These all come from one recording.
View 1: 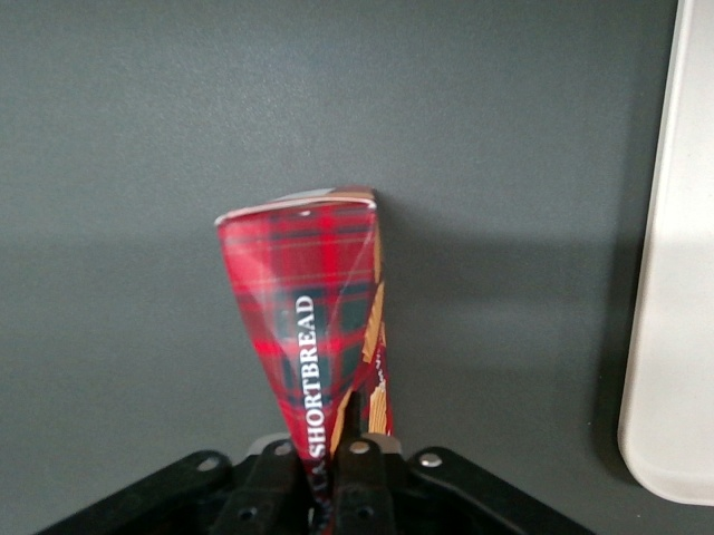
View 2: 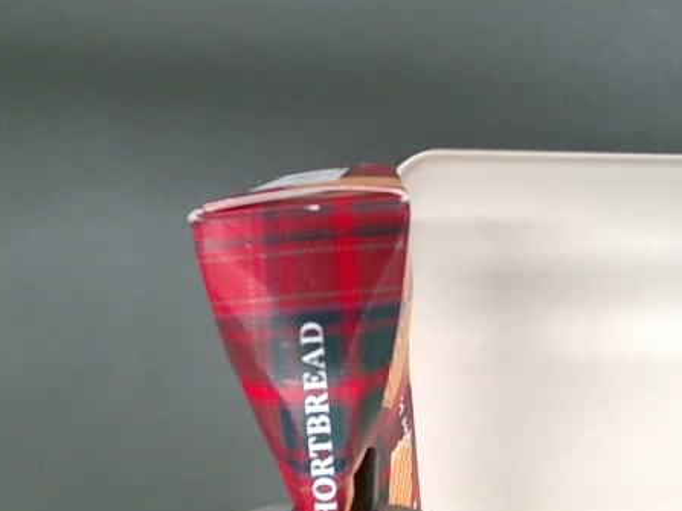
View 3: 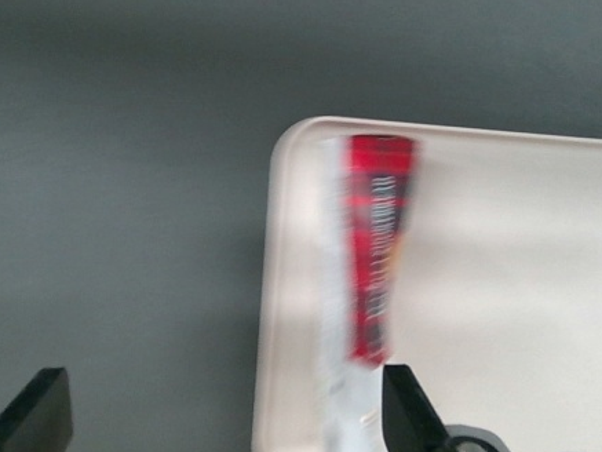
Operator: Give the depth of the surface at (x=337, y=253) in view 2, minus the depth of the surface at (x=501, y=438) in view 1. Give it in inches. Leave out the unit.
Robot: -4.2
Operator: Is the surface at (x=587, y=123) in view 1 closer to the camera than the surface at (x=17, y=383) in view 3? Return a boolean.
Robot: true
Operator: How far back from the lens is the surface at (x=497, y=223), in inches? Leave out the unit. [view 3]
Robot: 15.8
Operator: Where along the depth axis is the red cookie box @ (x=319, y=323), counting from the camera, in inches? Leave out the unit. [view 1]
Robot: 4.3
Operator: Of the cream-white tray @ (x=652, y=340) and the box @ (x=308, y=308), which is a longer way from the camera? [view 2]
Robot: cream-white tray
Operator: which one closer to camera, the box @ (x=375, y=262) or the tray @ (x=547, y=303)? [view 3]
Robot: box
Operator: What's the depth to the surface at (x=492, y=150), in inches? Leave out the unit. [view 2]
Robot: 14.8
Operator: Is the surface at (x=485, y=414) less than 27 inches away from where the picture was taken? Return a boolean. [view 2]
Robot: true
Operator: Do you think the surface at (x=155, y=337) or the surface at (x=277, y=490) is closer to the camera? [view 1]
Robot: surface at (x=277, y=490)
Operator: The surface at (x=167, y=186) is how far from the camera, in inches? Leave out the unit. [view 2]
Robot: 14.7
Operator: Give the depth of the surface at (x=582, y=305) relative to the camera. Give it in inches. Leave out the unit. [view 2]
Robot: 15.1
